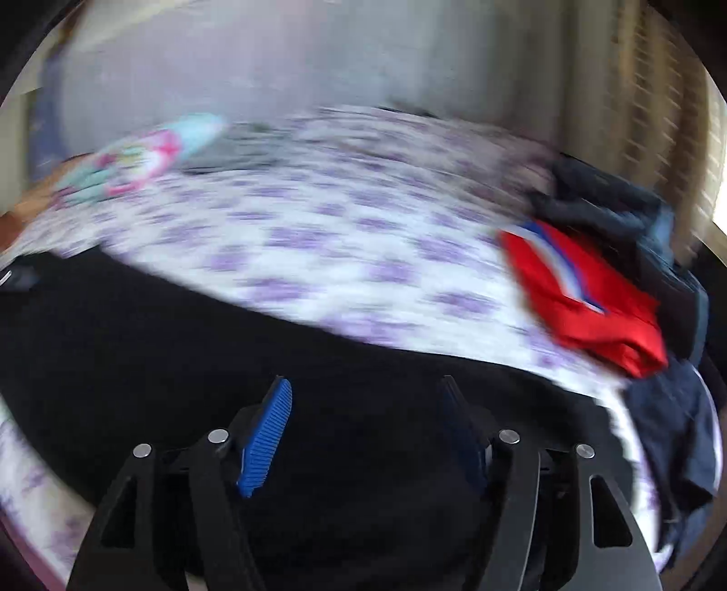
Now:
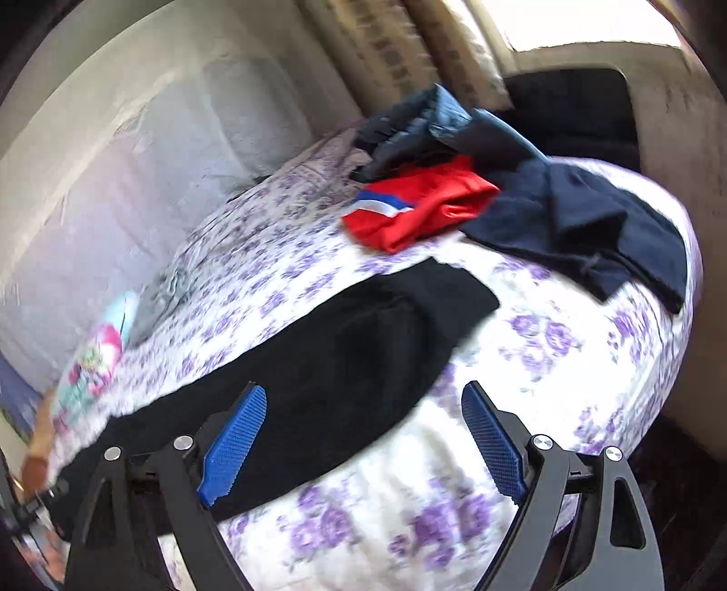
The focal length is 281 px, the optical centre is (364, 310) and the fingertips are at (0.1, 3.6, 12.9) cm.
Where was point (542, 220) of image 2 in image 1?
[674, 439]
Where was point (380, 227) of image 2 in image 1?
[557, 299]
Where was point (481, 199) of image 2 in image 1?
[651, 365]
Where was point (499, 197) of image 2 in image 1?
[663, 382]
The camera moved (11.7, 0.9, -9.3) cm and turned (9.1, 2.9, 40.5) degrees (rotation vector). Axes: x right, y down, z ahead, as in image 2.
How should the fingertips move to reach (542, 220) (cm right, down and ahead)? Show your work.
Match in image 1: (674, 439)
Lens distortion: too large to triangulate
Depth by eye ≈ 19.3 cm
Right of the camera ≈ 15.0 cm
Down from the camera ≈ -7.6 cm
Offset = (right, down, depth) - fingertips = (15.0, -7.6, 19.3) - (0.1, 3.6, 12.9) = (14.9, -11.2, 6.4) cm
Would the fingertips close on that exact spot? no
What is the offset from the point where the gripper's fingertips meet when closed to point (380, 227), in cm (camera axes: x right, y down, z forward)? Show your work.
Match in image 1: (557, 299)
Lens distortion: too large to triangulate
Depth by eye ≈ 34.0 cm
Right of the camera ≈ 2.0 cm
Down from the camera ≈ -10.3 cm
Offset = (right, down, depth) - fingertips = (2.0, -10.3, 34.0) - (0.1, 3.6, 12.9) = (1.9, -13.9, 21.1) cm
Would the fingertips close on that exact spot? no
